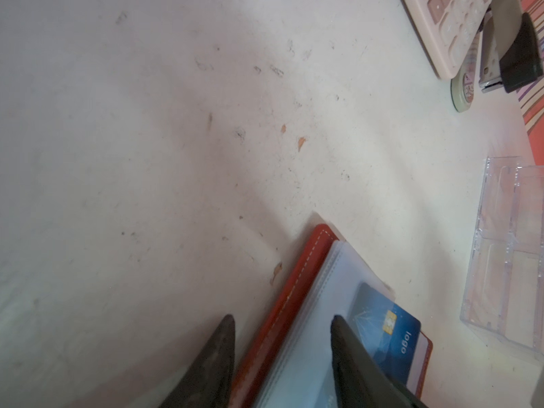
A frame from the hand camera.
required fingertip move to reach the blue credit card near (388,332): 2.4 inches to the right, then 1.3 inches down, then 0.9 inches forward
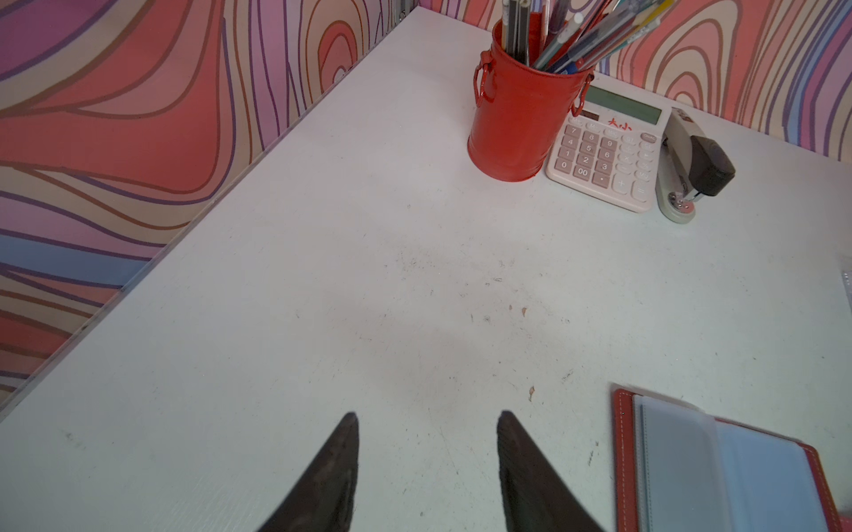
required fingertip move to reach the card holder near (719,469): 8.3 inches to the right, then 5.3 inches down, then 2.6 inches forward
